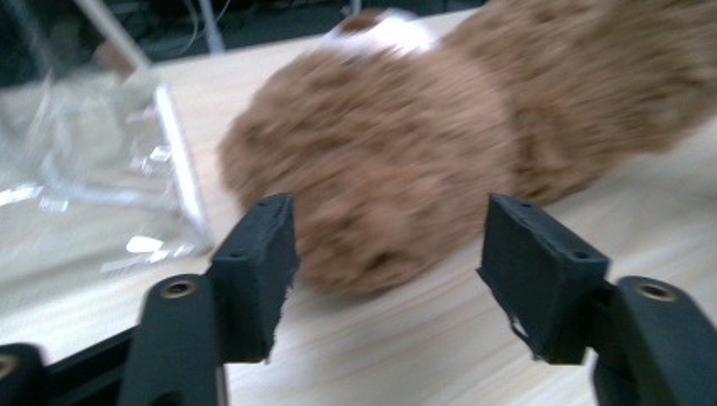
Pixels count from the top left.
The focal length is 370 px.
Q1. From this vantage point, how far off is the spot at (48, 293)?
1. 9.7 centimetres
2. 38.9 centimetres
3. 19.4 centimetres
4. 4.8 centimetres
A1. 3.

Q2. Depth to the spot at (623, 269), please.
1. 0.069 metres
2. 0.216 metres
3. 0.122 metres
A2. 2.

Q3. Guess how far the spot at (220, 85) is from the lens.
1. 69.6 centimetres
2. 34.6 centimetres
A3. 2.

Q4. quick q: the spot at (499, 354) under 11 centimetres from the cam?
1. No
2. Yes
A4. 1.

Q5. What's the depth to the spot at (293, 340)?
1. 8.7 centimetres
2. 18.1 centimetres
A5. 2.

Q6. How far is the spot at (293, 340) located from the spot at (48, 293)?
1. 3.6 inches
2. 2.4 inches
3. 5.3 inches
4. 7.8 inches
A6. 3.

